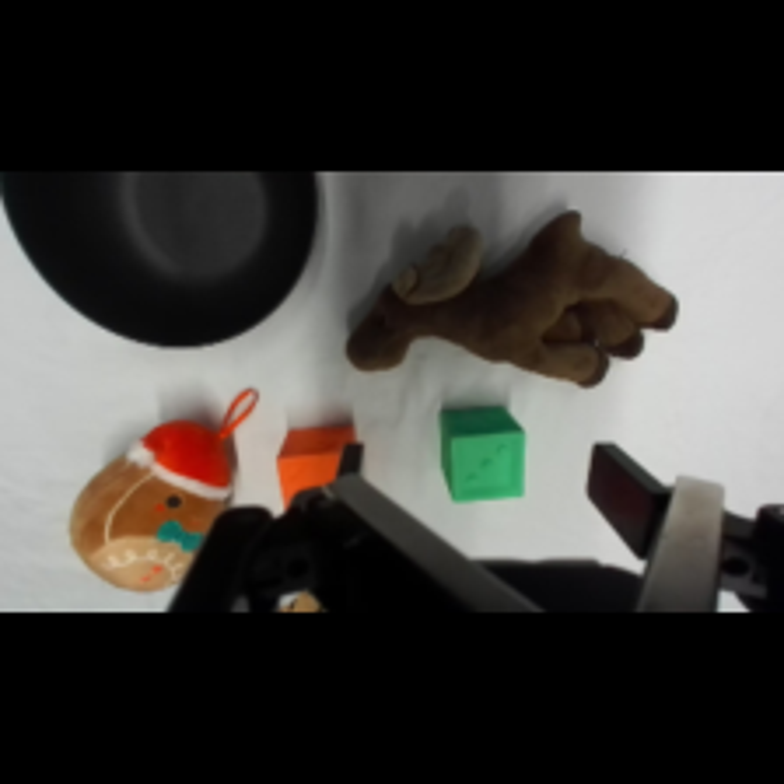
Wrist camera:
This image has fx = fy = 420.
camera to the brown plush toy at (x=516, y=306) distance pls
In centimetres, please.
The depth is 27.9 centimetres.
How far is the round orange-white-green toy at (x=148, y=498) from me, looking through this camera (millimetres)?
About 288 millimetres.
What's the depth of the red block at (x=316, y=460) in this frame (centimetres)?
About 30.9 centimetres.
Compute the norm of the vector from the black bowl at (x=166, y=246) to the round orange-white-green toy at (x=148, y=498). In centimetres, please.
Roughly 17.7 centimetres.
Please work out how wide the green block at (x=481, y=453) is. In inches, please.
Something like 2.4 inches.
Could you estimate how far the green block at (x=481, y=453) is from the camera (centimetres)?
Approximately 31.7 centimetres.
